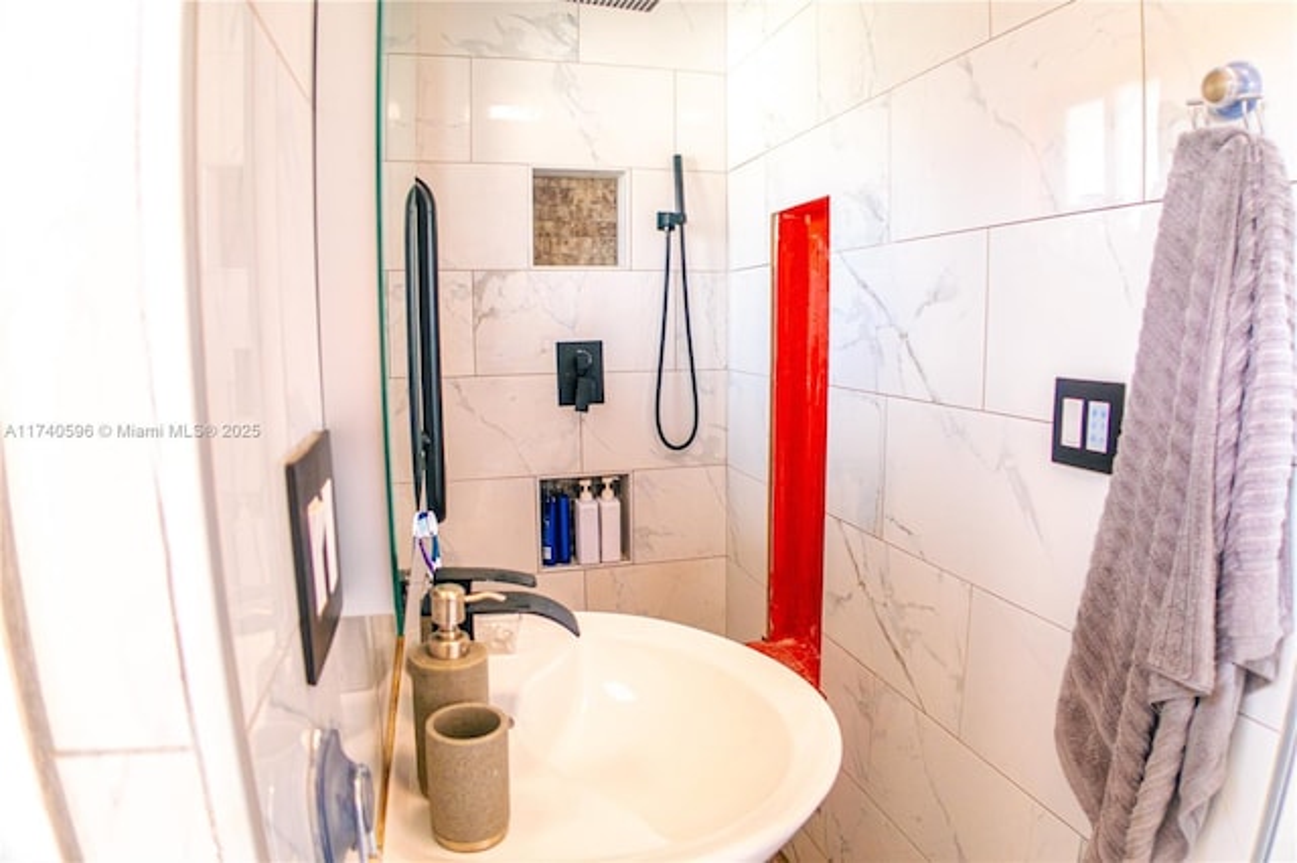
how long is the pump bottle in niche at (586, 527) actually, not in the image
0.20 metres
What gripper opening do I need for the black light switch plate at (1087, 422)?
0.11 metres
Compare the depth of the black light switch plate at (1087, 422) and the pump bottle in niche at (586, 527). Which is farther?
the pump bottle in niche
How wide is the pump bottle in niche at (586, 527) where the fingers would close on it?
0.05 metres
